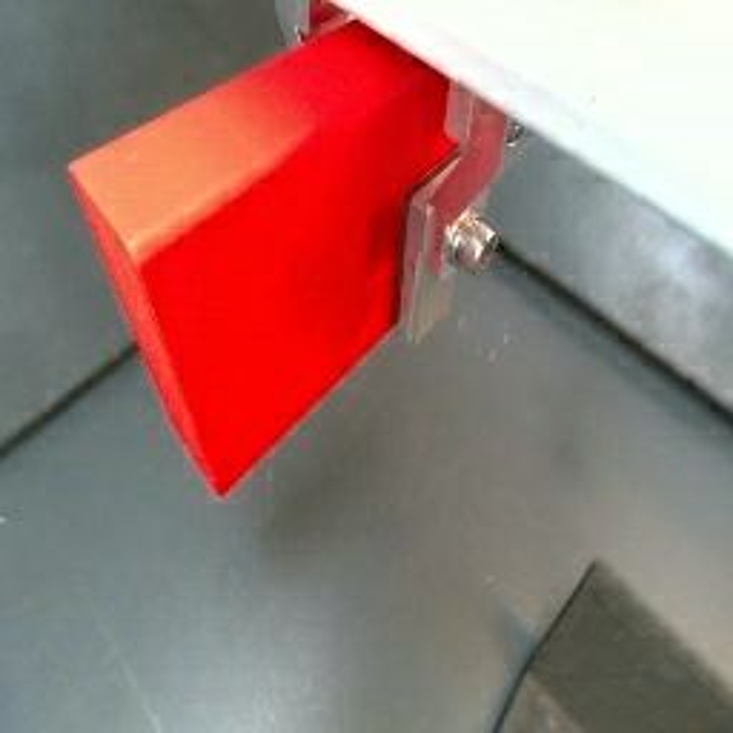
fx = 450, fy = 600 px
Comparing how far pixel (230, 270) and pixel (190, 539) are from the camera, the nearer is pixel (230, 270).
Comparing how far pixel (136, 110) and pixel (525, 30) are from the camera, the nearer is pixel (525, 30).
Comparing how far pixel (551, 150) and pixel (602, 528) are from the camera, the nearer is pixel (602, 528).
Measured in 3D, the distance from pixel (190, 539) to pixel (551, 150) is 24.8 centimeters.
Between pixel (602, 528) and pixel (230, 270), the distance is 18.8 centimeters.
